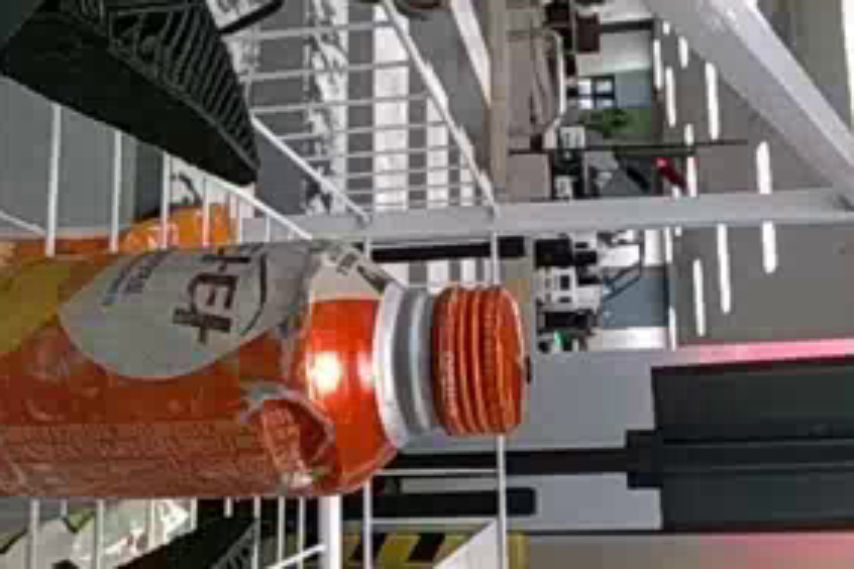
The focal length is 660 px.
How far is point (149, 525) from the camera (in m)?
0.356
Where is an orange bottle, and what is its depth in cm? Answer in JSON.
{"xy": [231, 373], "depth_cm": 13.7}
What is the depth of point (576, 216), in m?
0.369
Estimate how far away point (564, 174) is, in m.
7.988
